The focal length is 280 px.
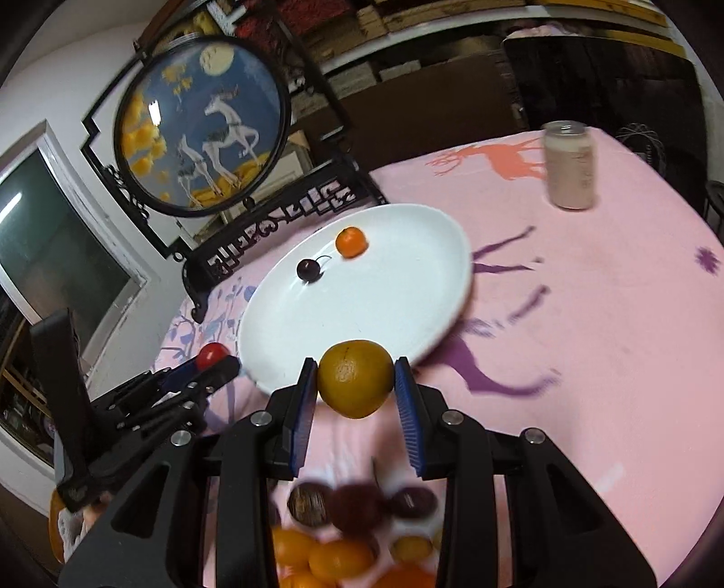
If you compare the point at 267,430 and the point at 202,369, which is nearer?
the point at 267,430

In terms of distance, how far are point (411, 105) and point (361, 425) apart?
1031mm

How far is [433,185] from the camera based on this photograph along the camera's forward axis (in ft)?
1.263

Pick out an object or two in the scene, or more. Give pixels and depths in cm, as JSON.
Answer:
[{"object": "tomato", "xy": [213, 355], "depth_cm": 19.6}, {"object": "pink cloth", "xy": [588, 339], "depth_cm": 14.8}, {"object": "yellow-orange citrus fruit", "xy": [355, 379], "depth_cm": 11.3}]

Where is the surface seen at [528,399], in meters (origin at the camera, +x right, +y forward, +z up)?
(0.113, 0.150, -0.069)

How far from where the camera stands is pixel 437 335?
179mm

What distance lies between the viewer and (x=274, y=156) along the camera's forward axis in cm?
37.1

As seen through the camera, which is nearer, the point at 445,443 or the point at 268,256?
the point at 445,443

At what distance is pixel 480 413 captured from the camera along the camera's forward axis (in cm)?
16.1

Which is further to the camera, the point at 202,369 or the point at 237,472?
the point at 202,369

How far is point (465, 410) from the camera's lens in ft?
0.551

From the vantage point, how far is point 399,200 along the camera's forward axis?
39.7 centimetres

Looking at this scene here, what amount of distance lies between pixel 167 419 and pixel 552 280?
29.1 cm

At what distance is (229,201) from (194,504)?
1.426ft

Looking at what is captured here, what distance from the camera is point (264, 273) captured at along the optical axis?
0.428m

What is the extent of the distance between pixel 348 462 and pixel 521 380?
5.35 inches

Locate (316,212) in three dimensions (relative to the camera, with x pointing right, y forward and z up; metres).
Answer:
(-0.069, 0.441, 0.136)

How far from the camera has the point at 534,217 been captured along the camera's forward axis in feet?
0.823
